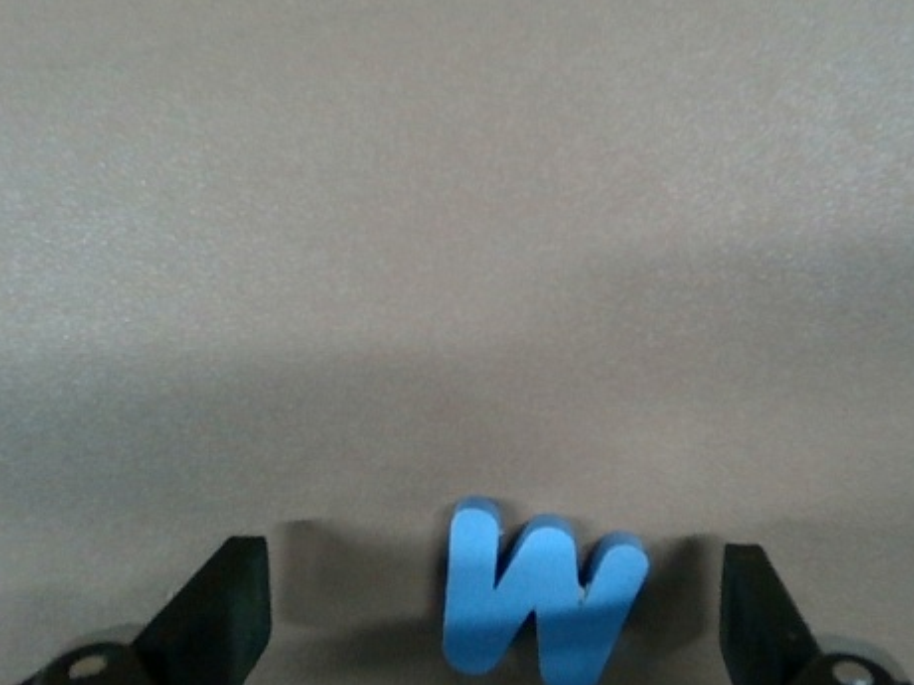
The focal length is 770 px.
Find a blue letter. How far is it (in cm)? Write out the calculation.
Location: (581, 620)
Opposite edges: (448, 579), (623, 622)
Span in pixels = sqrt((623 - 448)^2 + (622 - 579)^2) = 180 px
Real span: about 3.5 cm
Distance = focal length * real span / span in pixels = 770 * 3.5 / 180 = 15.0 cm
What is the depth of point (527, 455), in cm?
15.4
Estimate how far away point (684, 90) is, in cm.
15.3
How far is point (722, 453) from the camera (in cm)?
15.4
